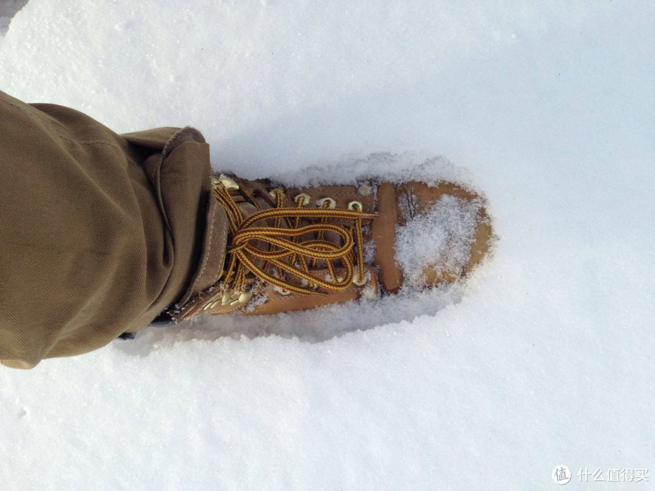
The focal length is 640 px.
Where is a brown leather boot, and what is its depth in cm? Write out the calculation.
Position in the image: (338, 243)
Edges: (170, 311), (490, 225)
Size in pixels = √((490 − 170)² + (311 − 225)²) = 331 px
Actual size ≈ 26.0 cm
Distance from the camera = focal length × actual size / size in pixels = 640 × 26.0 / 331 = 50.3 cm
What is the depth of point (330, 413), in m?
0.534
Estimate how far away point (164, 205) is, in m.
0.388
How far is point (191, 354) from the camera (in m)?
0.550
